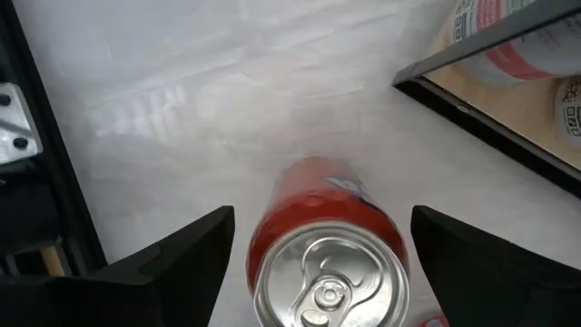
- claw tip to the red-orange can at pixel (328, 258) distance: 2.0 centimetres
